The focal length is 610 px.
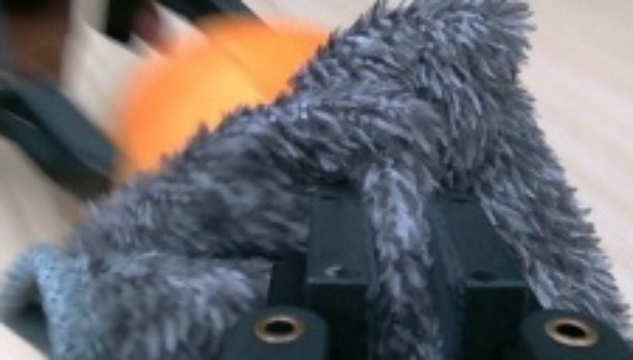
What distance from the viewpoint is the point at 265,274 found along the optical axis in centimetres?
9.2

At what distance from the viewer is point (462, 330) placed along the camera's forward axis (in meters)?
0.073

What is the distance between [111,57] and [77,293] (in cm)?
33.6

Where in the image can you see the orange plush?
(203,88)

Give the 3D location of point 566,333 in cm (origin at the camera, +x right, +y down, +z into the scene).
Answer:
(2.9, 1.8, 7.0)

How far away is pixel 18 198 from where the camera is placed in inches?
11.50

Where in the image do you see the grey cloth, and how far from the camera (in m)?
[367, 187], 0.093 m

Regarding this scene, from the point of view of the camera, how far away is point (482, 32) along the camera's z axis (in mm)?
105

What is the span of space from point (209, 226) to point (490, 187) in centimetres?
4.7

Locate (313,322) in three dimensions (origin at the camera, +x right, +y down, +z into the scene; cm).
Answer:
(0.0, 1.6, 6.9)

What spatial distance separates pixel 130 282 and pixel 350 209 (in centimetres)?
3.3

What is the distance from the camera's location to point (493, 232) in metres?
0.083

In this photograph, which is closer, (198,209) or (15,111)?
(198,209)

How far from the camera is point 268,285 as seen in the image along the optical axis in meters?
0.090

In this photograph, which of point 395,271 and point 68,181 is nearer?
point 395,271

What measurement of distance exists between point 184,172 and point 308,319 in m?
0.038

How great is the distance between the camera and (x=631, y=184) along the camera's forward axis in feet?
0.960

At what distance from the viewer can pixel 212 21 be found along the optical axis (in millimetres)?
200

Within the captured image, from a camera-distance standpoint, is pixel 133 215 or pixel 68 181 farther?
pixel 68 181
